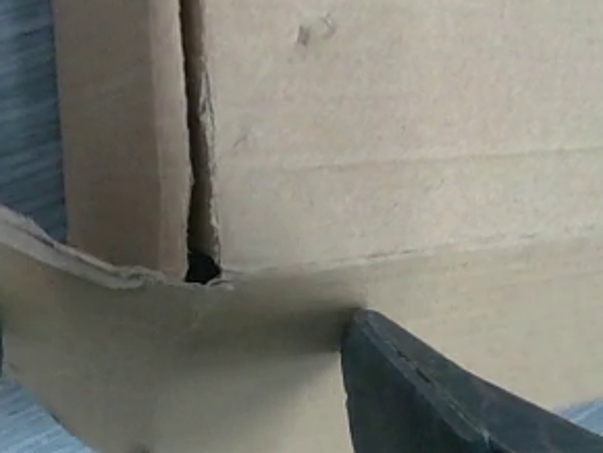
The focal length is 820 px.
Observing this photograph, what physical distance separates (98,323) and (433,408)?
0.201ft

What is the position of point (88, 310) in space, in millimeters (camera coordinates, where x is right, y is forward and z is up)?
(-36, 134, -14)

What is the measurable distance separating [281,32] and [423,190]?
4.0 cm

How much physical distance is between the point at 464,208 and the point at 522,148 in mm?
19

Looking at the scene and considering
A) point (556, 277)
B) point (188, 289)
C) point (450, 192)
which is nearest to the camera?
point (188, 289)

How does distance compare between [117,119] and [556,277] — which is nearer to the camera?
[117,119]

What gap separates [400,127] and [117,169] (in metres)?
0.05

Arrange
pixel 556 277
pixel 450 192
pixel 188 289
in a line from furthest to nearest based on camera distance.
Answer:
pixel 556 277, pixel 450 192, pixel 188 289

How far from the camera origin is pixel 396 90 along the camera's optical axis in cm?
14.8

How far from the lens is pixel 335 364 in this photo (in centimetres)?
16.0

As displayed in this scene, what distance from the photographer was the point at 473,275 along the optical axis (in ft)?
0.54

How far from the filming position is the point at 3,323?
0.15 metres

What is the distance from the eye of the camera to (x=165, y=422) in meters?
0.15

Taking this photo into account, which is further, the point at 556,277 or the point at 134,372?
the point at 556,277

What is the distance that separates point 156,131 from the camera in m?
0.13

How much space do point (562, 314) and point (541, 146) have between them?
4.1cm

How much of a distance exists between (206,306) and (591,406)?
0.19 m

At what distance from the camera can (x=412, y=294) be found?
0.16 meters

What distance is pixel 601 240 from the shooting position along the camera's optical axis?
0.18 metres

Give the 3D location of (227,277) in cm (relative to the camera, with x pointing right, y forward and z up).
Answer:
(-1.2, 13.2, -0.8)

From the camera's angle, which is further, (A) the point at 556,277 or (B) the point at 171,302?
(A) the point at 556,277

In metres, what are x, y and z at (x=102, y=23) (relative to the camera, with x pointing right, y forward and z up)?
(-0.037, 0.147, 0.038)

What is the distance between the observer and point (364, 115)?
0.474 feet
